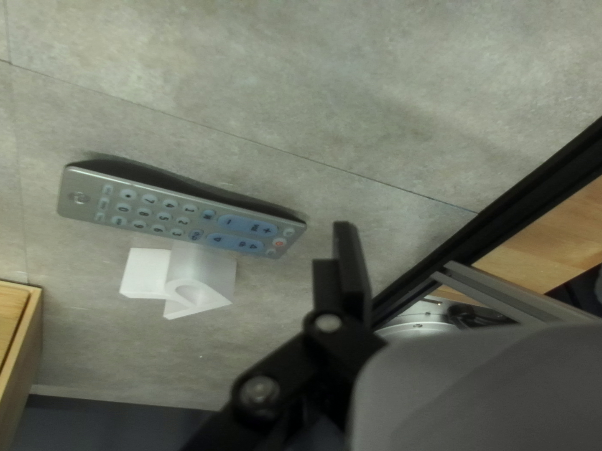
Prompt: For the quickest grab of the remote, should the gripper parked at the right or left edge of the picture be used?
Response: Left.

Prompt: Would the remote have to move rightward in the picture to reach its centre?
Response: Yes.

